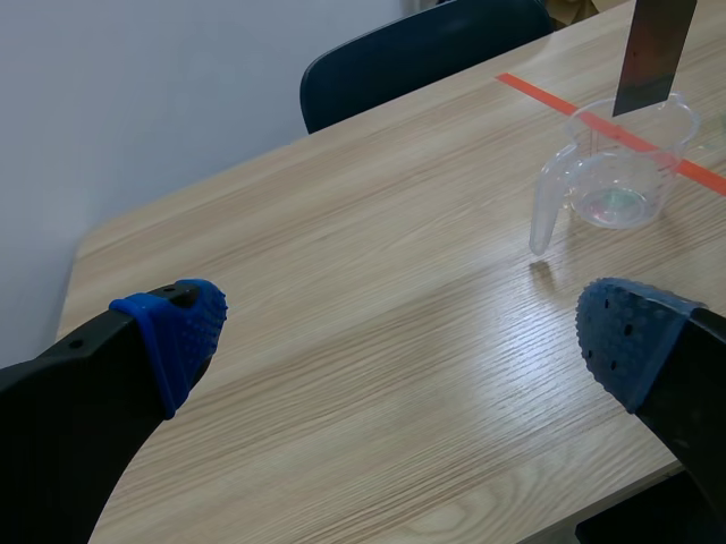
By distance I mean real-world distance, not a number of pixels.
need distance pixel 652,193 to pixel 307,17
approx. 78.4 cm
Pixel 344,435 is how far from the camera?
approx. 33.7 cm
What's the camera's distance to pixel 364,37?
approx. 70.5 cm
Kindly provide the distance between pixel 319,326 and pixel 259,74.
approx. 67.8 cm
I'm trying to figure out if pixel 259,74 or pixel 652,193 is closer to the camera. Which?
pixel 652,193
